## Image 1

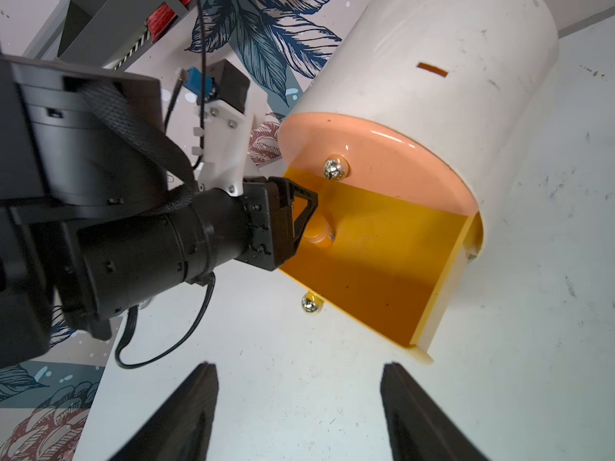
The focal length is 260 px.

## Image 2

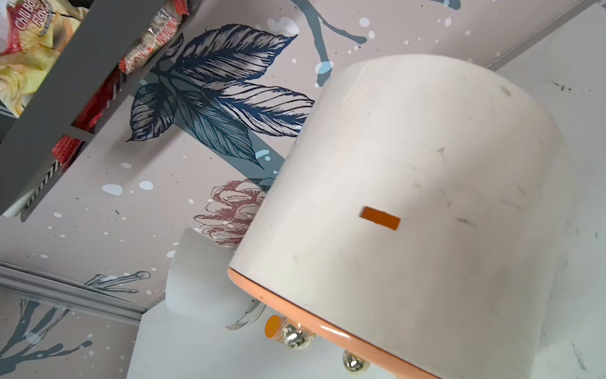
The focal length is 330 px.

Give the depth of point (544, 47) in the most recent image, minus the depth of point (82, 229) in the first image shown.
29.6 centimetres

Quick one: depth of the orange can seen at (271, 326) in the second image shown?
50.3 centimetres

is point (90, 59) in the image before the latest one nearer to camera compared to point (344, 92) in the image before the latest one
No

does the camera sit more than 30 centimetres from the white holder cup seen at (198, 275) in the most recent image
Yes

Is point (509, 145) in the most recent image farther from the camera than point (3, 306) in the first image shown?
Yes

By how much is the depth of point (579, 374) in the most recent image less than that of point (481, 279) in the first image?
8.6 centimetres

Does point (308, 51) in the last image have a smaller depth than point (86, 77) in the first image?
No

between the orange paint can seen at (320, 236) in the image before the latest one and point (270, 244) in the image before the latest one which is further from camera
The orange paint can seen at (320, 236) in the image before the latest one

